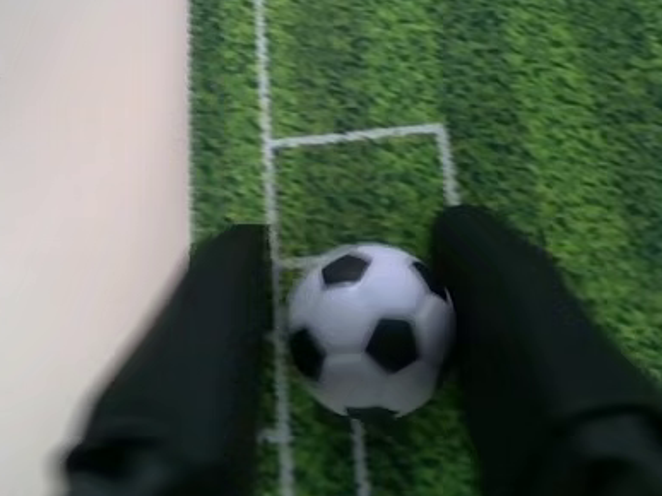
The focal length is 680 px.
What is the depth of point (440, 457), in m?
0.097
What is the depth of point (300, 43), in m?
0.125
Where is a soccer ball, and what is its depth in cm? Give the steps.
Pixel: (370, 310)
Opposite edges: (371, 245), (371, 418)
Size in the image = 418 − 245 = 173 px
Actual size ≈ 2.2 cm
Distance = focal length × actual size / size in the image = 680 × 2.2 / 173 = 8.6 cm
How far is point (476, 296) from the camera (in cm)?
7.9
